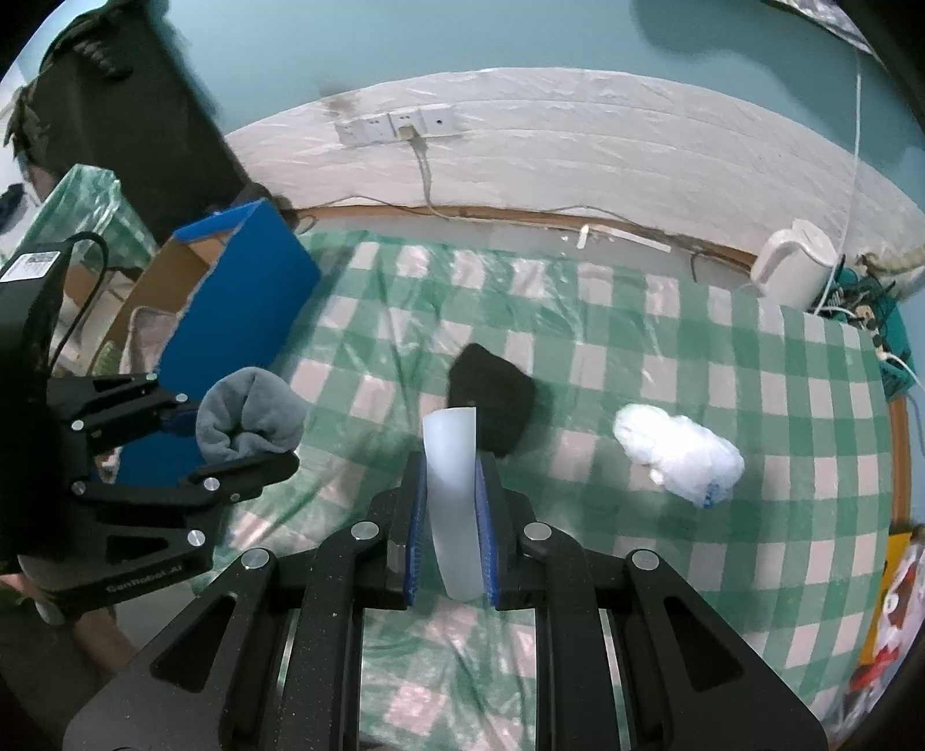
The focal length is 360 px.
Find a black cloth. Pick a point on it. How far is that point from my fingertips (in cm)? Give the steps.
Where the fingertips would meet: pixel (450, 472), depth ≈ 12.9 cm
Black cloth: pixel (486, 382), depth ≈ 21.8 cm
Forward = object depth − fingertip depth = 21.8 − 12.9 = 8.9 cm
Right of the fingertips ≈ 2.3 cm
Down from the fingertips ≈ -3.2 cm
Straight-line distance = √(forward² + right² + down²) = √(8.9² + 2.3² + (-3.2)²) = 9.7 cm
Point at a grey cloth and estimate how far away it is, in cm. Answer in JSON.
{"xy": [252, 413], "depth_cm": 14.6}
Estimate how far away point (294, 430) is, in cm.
15.3
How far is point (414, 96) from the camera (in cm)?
61.7
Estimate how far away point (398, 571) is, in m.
0.066
